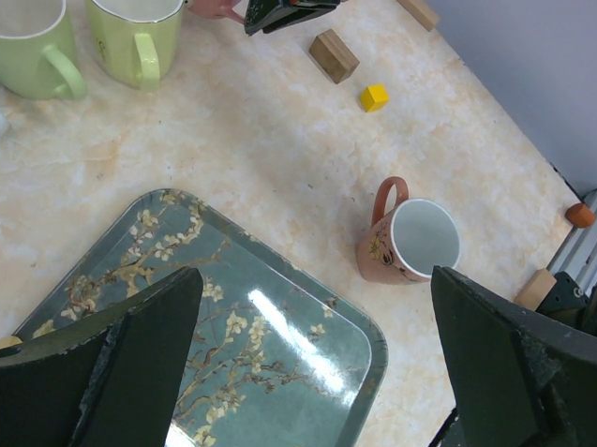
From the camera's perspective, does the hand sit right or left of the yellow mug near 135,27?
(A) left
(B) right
B
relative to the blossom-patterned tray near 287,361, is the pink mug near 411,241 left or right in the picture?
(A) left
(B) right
B
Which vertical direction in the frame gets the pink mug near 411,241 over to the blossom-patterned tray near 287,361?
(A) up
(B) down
B
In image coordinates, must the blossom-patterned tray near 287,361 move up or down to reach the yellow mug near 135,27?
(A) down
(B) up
B
